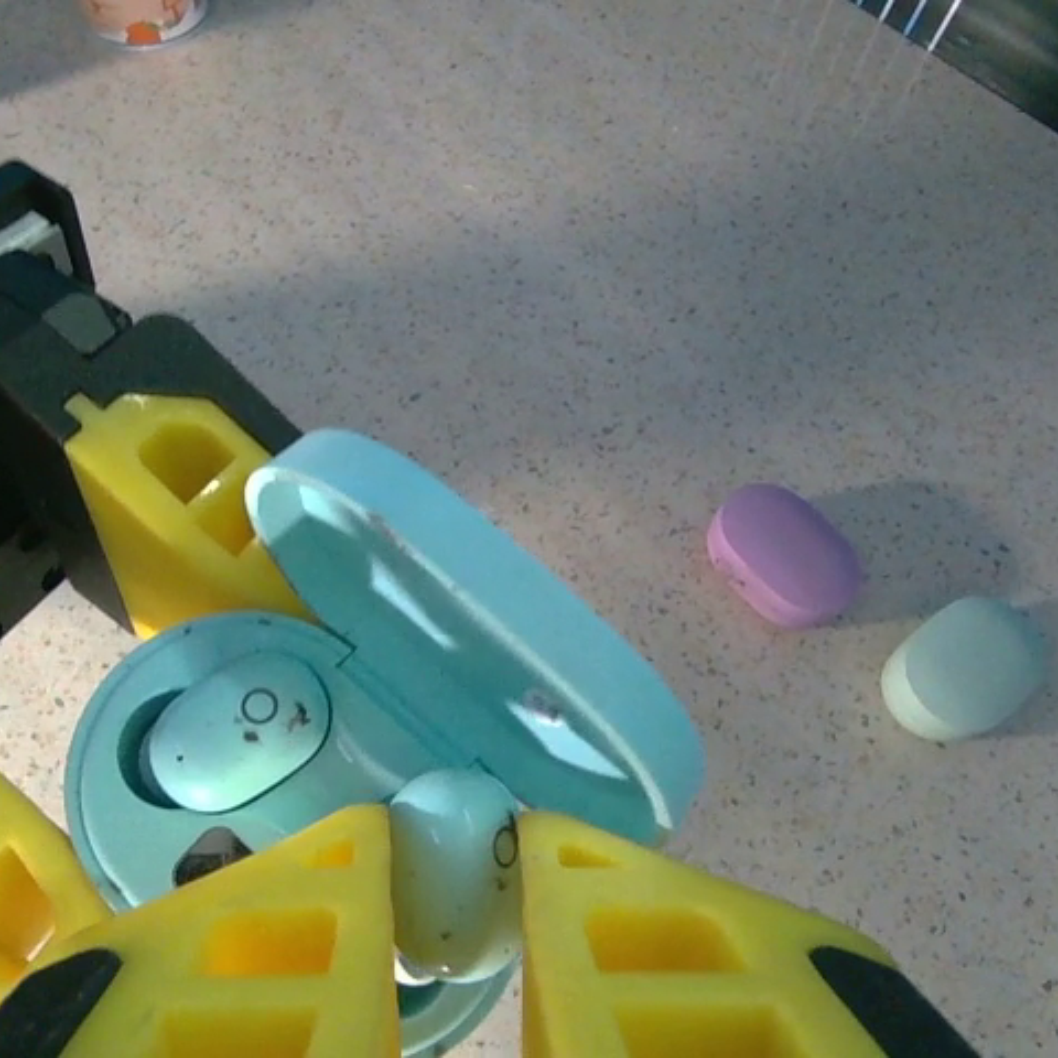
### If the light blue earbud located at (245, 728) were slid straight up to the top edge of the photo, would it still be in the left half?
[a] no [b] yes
[b] yes

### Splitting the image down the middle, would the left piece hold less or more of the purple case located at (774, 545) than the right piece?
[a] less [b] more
[a] less

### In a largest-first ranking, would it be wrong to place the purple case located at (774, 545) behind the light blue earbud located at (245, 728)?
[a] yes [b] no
[a] yes

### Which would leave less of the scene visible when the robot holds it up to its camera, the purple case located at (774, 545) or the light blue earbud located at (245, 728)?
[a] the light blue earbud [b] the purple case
[b] the purple case

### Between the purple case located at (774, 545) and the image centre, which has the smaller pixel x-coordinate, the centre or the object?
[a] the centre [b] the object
[a] the centre

